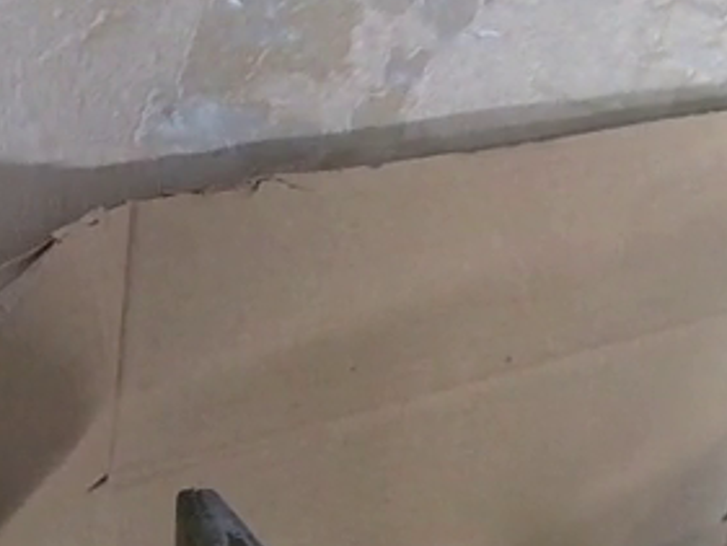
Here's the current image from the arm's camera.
Q: Could you tell me how far apart the point at (596,454) and the point at (503,469) really are? (Unit: centimetres) Digits only.
A: 2.8
Q: For the point at (301,16) and the point at (596,454), whose distance to the camera is larger?
A: point at (596,454)
Q: Assess if the point at (156,355) is at a larger distance from the camera than the point at (503,469). (yes/no)
A: No
Q: Is the point at (298,42) or is the point at (539,221) the farther one from the camera?
A: point at (539,221)
